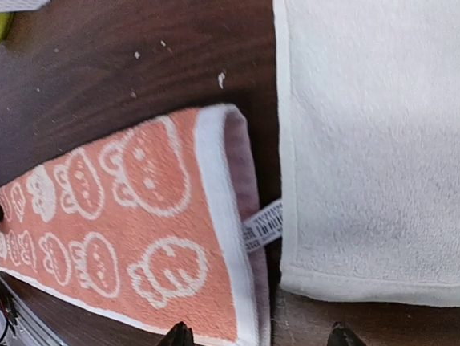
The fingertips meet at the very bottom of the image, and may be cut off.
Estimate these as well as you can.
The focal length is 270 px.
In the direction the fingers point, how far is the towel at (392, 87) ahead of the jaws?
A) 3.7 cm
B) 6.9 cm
A
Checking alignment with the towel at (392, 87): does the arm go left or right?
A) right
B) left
A
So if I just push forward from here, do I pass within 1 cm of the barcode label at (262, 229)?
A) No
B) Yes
A
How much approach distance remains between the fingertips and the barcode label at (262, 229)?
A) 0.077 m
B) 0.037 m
B
